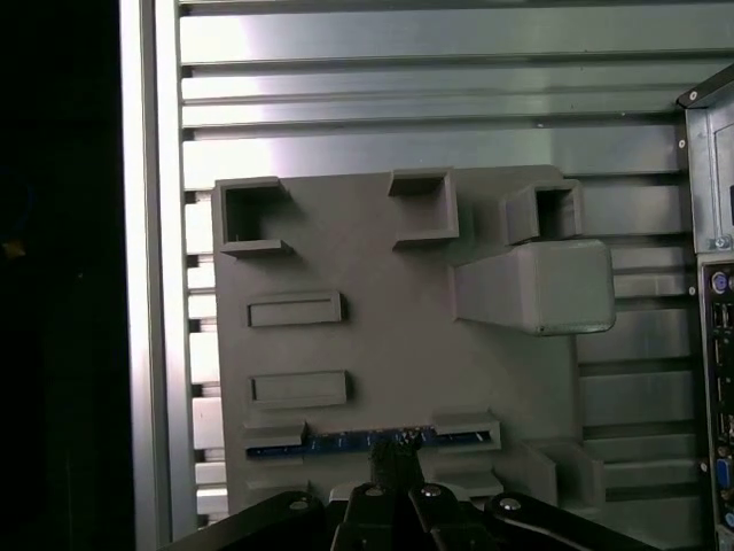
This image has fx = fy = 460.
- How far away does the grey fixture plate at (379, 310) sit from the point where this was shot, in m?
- It's roughly 0.27 meters from the lens.
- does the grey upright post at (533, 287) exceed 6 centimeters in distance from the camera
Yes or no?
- Yes
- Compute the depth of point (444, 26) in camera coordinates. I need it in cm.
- That's 29 centimeters.
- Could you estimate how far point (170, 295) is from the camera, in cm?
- It's 28 centimeters away.
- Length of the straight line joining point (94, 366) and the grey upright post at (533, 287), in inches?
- Estimated: 45 inches.
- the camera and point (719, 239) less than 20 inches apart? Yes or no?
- Yes
